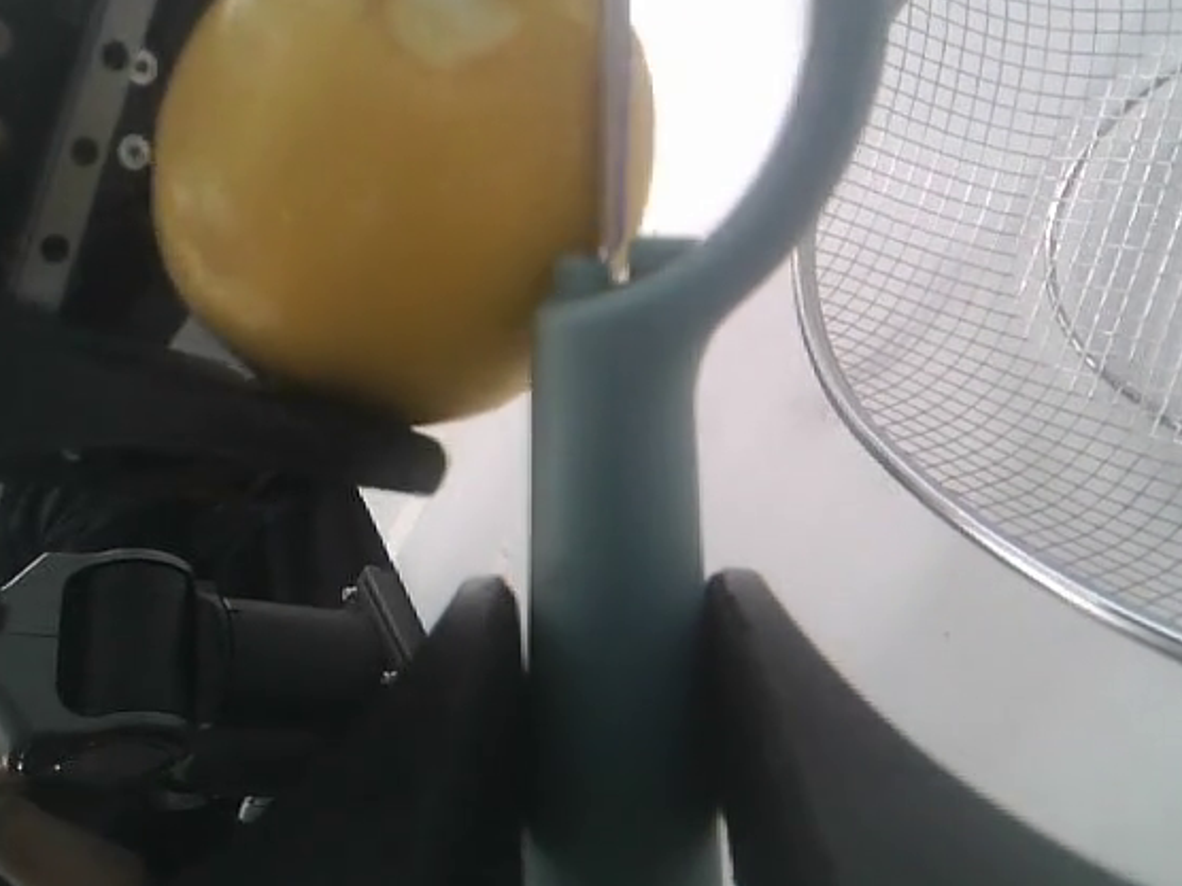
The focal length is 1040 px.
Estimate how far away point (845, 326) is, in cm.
38.0
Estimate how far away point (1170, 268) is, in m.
0.299
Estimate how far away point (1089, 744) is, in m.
0.287
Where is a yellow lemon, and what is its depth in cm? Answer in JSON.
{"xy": [379, 137], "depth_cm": 10.8}
